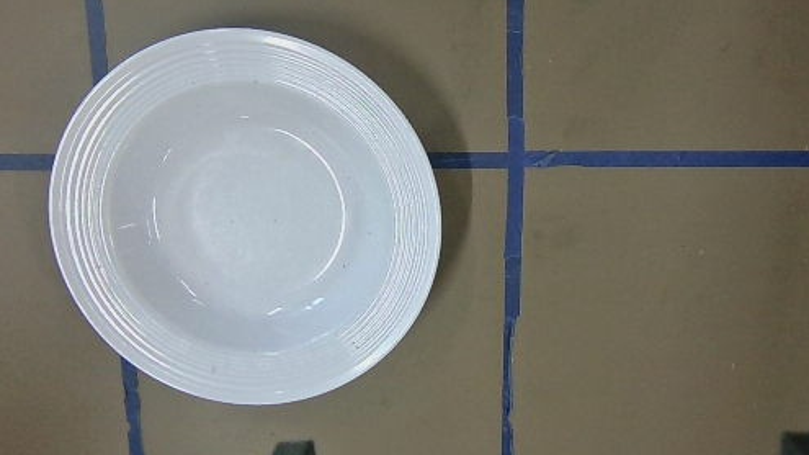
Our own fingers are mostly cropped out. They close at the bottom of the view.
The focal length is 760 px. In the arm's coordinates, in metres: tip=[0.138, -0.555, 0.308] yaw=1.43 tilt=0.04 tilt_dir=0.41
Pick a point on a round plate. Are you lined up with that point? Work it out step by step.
Round plate: pixel (245, 203)
Going straight down, the gripper lands at: (495, 198)
Error right in the image ~ -0.152 m
Error up in the image ~ 0.003 m
Image right, in the arm's axes = (cos(yaw), sin(yaw)) = (cos(1.43), sin(1.43)) = (0.140, 0.990)
Image up, in the arm's axes = (-sin(yaw), cos(yaw)) = (-0.990, 0.140)
Move = error right * image right + error up * image up = -0.152 * (0.140, 0.990) + 0.003 * (-0.990, 0.140) = (-0.024, -0.150) m
Target = tip + move = (0.138, -0.555) + (-0.024, -0.150) = (0.114, -0.705) m
Length of the move = sqrt((-0.024)**2 + (-0.150)**2) = 0.152 m
Lined up (within 0.02 m)? 0.152 >= 0.02, so no
